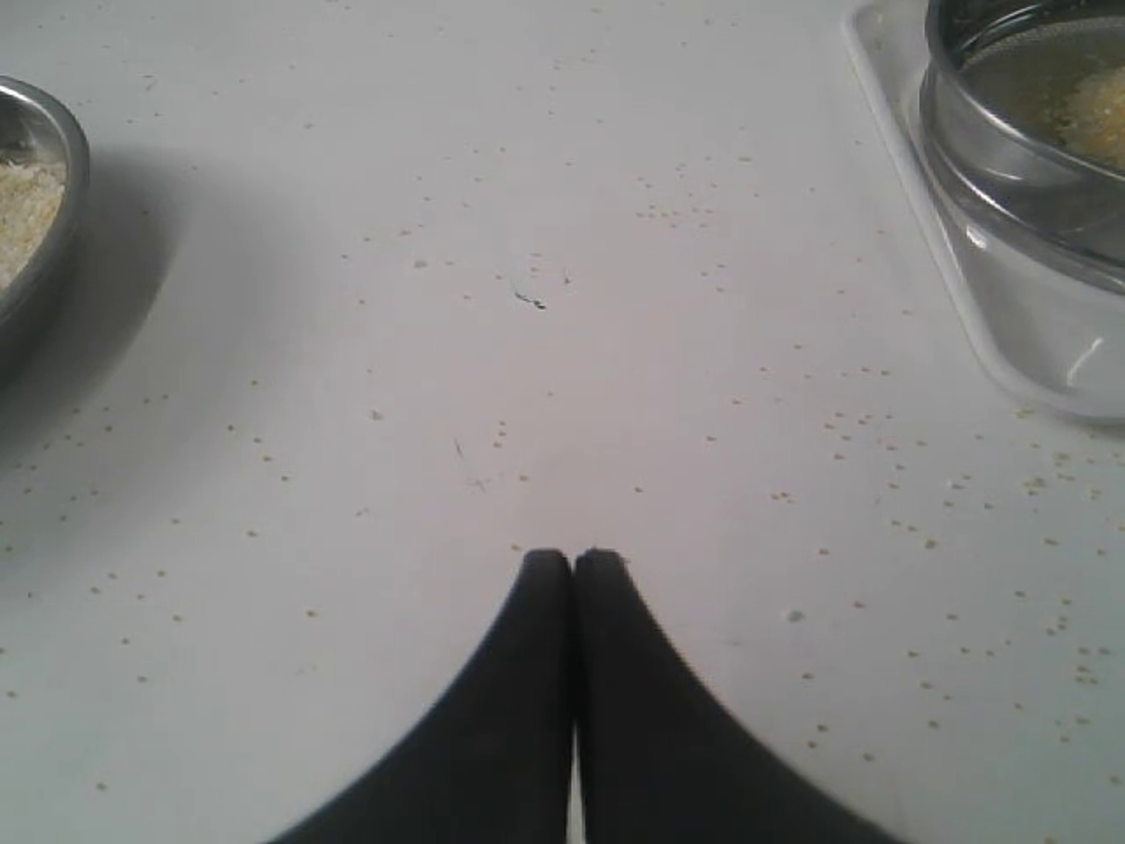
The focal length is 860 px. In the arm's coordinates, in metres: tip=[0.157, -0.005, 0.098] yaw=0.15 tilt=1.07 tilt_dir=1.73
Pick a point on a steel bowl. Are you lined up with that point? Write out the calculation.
Steel bowl: pixel (1045, 197)
Spot straight below the gripper: (577, 834)
Error right in the image ≈ 0.166 m
Error up in the image ≈ 0.194 m
Image right, in the arm's axes = (cos(yaw), sin(yaw)) = (cos(0.15), sin(0.15)) = (0.989, 0.149)
Image up, in the arm's axes = (-sin(yaw), cos(yaw)) = (-0.149, 0.989)
Move = error right · image right + error up · image up = 0.166 · (0.989, 0.149) + 0.194 · (-0.149, 0.989) = (0.135, 0.217) m
Goal = tip + move = (0.157, -0.005) + (0.135, 0.217) = (0.292, 0.212) m
Length of the move = √(0.135² + 0.217²) = 0.256 m
Lined up (within 0.02 m)? 0.256 ≥ 0.02, so no
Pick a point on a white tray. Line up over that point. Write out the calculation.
White tray: pixel (1045, 333)
Spot straight below the gripper: (577, 834)
Error right in the image ≈ 0.161 m
Error up in the image ≈ 0.154 m
Image right, in the arm's axes = (cos(yaw), sin(yaw)) = (cos(0.15), sin(0.15)) = (0.989, 0.149)
Image up, in the arm's axes = (-sin(yaw), cos(yaw)) = (-0.149, 0.989)
Move = error right · image right + error up · image up = 0.161 · (0.989, 0.149) + 0.154 · (-0.149, 0.989) = (0.136, 0.176) m
Goal = tip + move = (0.157, -0.005) + (0.136, 0.176) = (0.293, 0.171) m
Length of the move = √(0.136² + 0.176²) = 0.222 m
Lined up before moving (within 0.02 m)? 0.222 ≥ 0.02, so no
